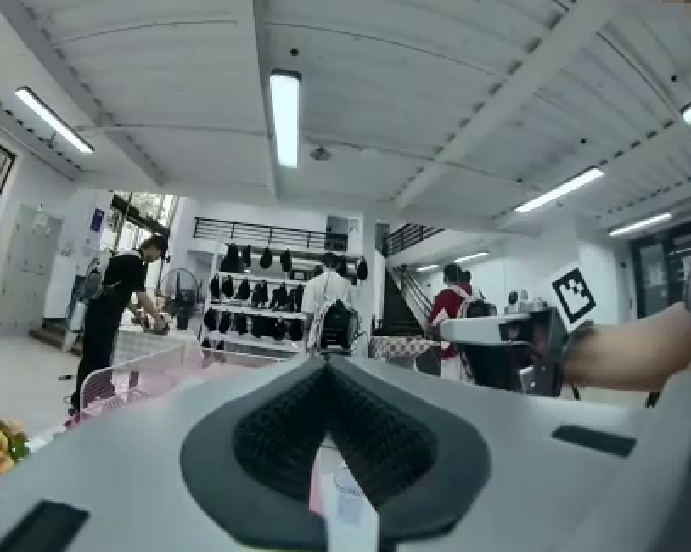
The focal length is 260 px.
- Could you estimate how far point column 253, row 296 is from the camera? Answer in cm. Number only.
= 305
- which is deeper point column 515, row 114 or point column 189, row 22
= point column 515, row 114
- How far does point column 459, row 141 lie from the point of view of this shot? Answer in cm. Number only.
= 228
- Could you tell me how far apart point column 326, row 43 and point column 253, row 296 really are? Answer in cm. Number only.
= 273
